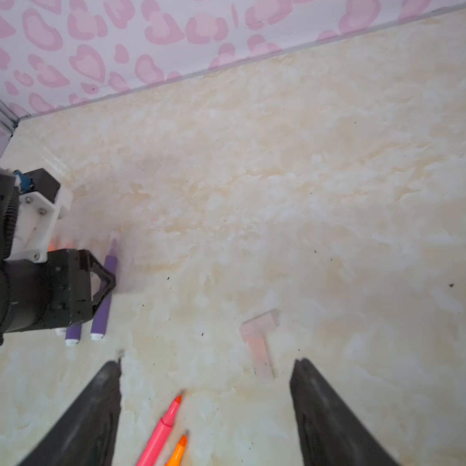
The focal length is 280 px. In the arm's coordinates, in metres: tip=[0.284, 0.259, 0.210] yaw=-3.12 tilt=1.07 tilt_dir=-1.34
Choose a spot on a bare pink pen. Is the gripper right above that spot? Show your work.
Bare pink pen: pixel (160, 430)
Spot straight below the gripper: (278, 393)
Offset right in the picture ~ -0.110 m
Offset up in the picture ~ -0.027 m
Picture right, in the arm's axes = (cos(yaw), sin(yaw)) = (cos(-3.12), sin(-3.12)) = (-1.000, -0.022)
Picture up, in the arm's axes = (-sin(yaw), cos(yaw)) = (0.022, -1.000)
Move = offset right * picture right + offset up * picture up = -0.110 * (-1.000, -0.022) + (-0.027) * (0.022, -1.000) = (0.109, 0.029) m
Goal = tip + move = (0.284, 0.259) + (0.109, 0.029) = (0.393, 0.288) m
Distance to move = sqrt(0.109**2 + 0.029**2) = 0.113 m
Lined up (within 0.02 m)? 0.113 >= 0.02, so no
